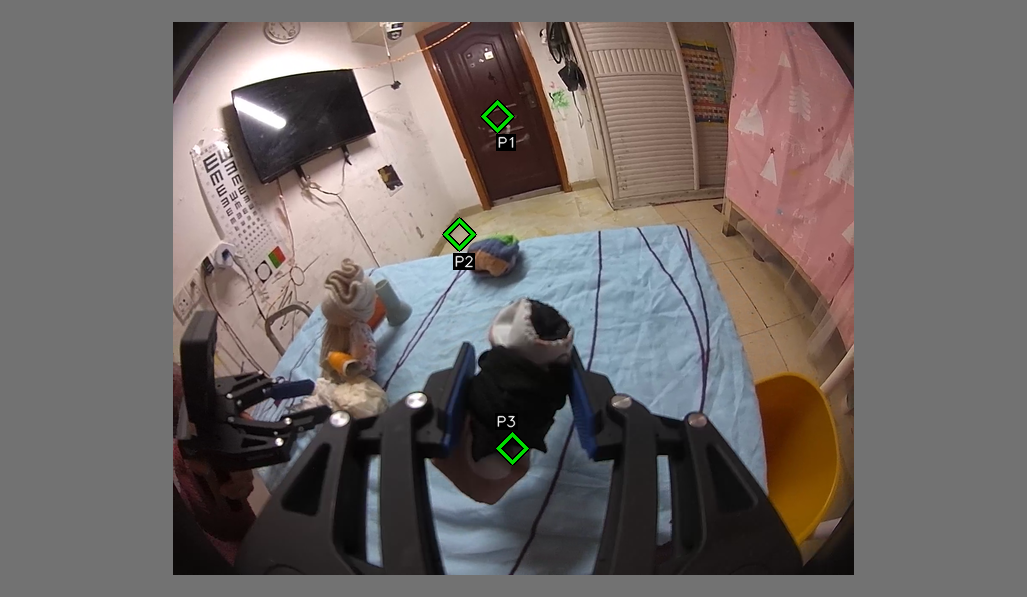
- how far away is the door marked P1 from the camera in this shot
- 2.0m.
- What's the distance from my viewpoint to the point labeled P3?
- 0.1m.
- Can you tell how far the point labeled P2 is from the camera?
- 2.3m.
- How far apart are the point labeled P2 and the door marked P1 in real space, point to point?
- 1.2m.
